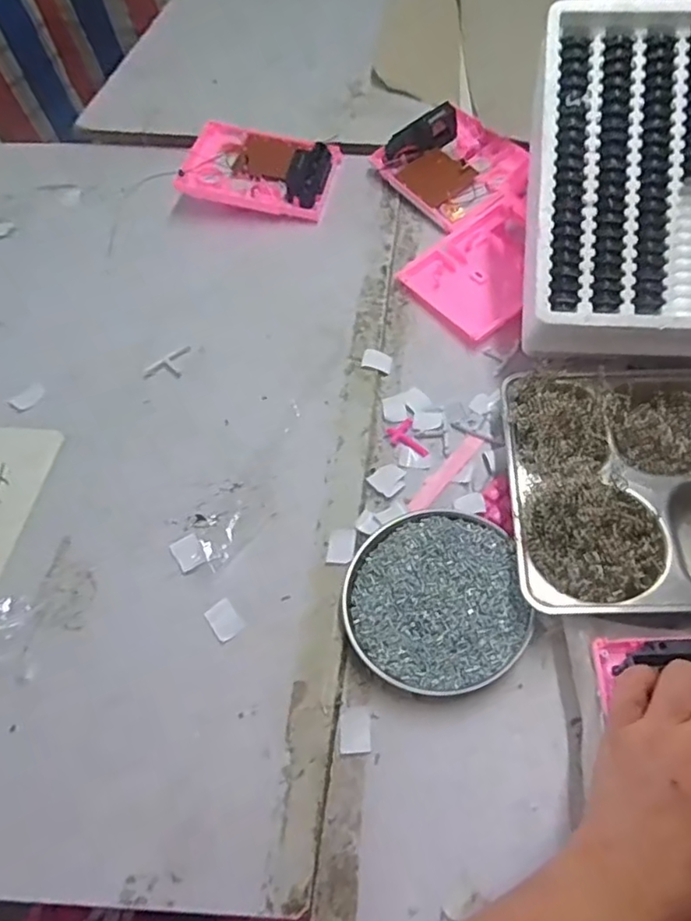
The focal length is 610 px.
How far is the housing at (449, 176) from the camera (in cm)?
70.6
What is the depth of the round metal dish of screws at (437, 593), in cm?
44.9
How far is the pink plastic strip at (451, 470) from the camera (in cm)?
51.9
